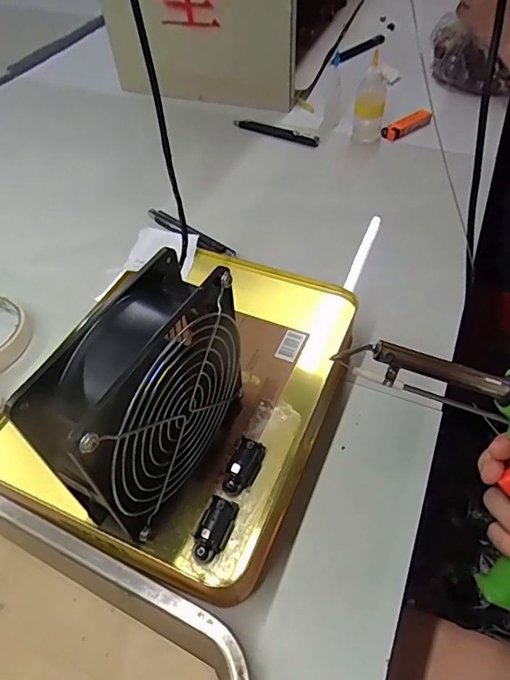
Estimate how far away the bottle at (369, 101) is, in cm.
62.5
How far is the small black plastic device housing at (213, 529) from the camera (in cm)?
27.0
